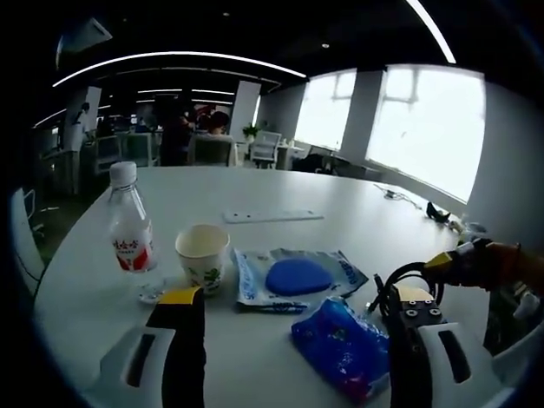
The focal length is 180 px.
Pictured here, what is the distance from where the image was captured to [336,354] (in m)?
0.143

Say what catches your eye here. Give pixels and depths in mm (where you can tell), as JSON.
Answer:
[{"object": "coiled black cable", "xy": [394, 276]}, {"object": "blue bag", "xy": [342, 347], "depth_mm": 150}, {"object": "person", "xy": [212, 128], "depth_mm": 1616}, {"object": "paper cup", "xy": [203, 255]}, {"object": "white table", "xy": [281, 193], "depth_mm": 680}, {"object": "clear water bottle", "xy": [132, 239]}]

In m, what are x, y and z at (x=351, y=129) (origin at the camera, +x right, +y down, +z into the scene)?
(1.353, -1.308, 2.792)

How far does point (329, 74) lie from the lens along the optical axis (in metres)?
3.189

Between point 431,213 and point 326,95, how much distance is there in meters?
3.511

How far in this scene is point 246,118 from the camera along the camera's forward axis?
5.133 meters

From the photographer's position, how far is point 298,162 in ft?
9.434

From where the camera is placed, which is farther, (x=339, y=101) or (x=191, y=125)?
(x=339, y=101)

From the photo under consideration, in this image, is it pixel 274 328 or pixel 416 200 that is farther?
pixel 416 200

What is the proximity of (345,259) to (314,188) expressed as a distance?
0.537 meters

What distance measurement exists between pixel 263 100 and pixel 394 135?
17.057ft

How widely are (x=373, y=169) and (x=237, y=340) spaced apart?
255.8cm

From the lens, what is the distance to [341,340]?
0.517 feet

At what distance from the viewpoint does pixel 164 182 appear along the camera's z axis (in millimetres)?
607

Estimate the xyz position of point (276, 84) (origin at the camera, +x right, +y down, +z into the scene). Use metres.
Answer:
(0.042, -3.771, 4.932)

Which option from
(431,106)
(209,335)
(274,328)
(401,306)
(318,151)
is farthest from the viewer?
(318,151)

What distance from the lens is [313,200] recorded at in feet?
2.159

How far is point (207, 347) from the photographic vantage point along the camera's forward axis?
0.490 feet
